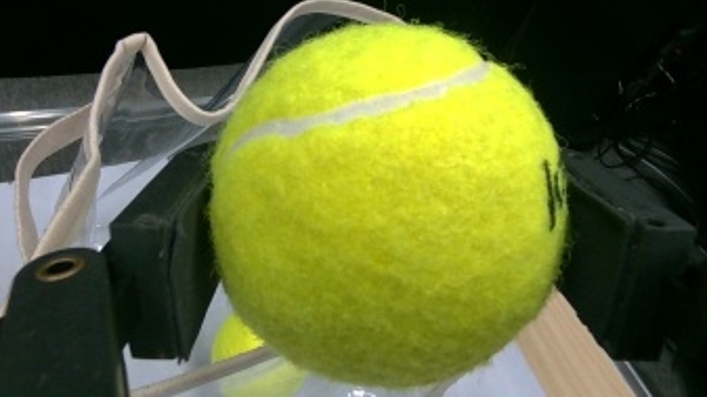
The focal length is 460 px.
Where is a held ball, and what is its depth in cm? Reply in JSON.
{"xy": [389, 209], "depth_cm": 6.4}
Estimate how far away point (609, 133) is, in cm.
160.2
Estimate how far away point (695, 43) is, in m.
1.46
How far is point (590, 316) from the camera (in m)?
0.08
